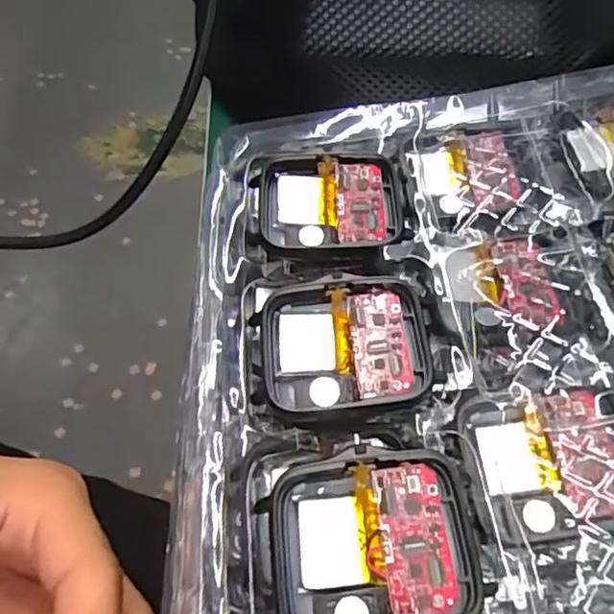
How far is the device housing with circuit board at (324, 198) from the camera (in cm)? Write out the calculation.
Edge pixels: (258, 207), (403, 200)
Real span ≈ 4.5 cm
Span in the image = √((403 − 258)² + (207 − 200)²) = 145 px
Focal length ≈ 580 px
Depth = focal length × real span ÷ span in the image = 580 × 4.5 ÷ 145 = 18.0 cm
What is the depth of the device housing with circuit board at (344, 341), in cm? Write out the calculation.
Edge pixels: (260, 351), (429, 351)
Real span ≈ 4.5 cm
Span in the image = 429 − 260 = 169 px
Depth = focal length × real span ÷ span in the image = 580 × 4.5 ÷ 169 = 15.4 cm
